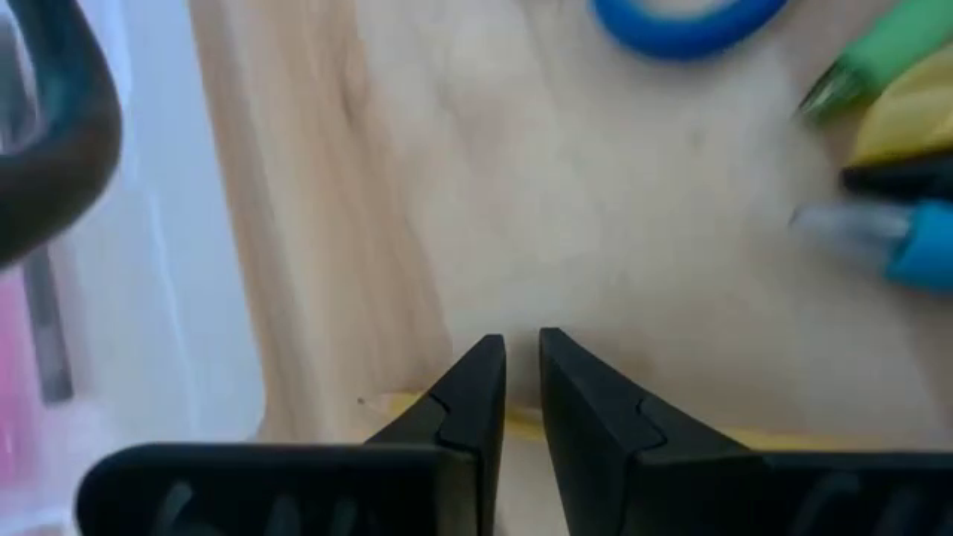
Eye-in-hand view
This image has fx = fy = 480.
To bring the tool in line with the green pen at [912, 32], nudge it right.
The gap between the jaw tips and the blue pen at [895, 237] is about 2.8 inches.
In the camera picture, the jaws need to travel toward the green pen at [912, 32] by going up.
